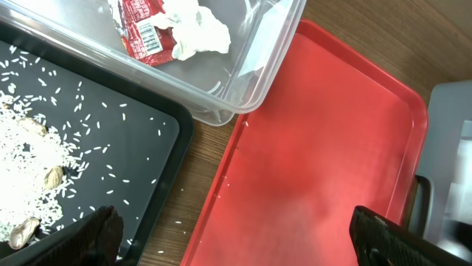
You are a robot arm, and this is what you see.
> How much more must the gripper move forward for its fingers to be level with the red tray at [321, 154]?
Something like 0.213 meters.
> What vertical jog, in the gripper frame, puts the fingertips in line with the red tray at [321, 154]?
Go 0.099 meters down.
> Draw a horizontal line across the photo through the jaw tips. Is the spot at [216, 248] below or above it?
In the photo, the spot at [216, 248] is below the jaw tips.
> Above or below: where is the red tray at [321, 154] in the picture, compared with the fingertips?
In the picture, the red tray at [321, 154] is above the fingertips.
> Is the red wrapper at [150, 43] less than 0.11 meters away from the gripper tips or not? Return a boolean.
False
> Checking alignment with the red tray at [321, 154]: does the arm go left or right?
Right!
